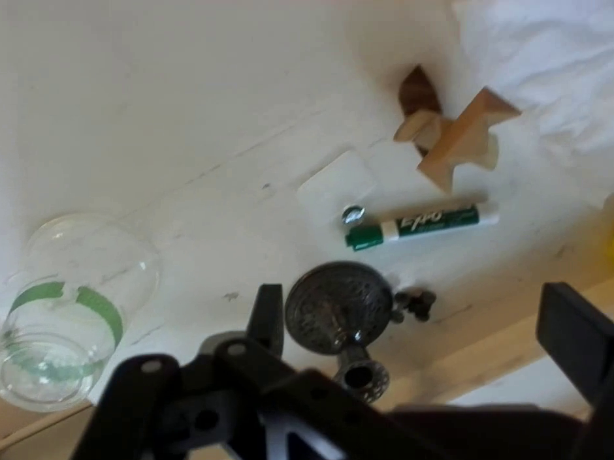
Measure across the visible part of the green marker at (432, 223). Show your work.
Physical size ≈ 12.5 cm
Opposite edges: (345, 240), (498, 211)
Size in pixels = √((498 − 345)² + (240 − 211)²) = 156 px
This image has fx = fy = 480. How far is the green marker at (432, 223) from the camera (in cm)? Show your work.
Distance = focal length × physical size ÷ size in pixels = 480 × 12.5 ÷ 156 = 38.5 cm
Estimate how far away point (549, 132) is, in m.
0.362
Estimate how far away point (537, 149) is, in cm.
37.0
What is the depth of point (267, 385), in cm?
9.9
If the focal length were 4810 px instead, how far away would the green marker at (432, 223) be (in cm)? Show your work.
Distance = focal length × physical size ÷ size in pixels = 4810 × 12.5 ÷ 156 = 385.4 cm
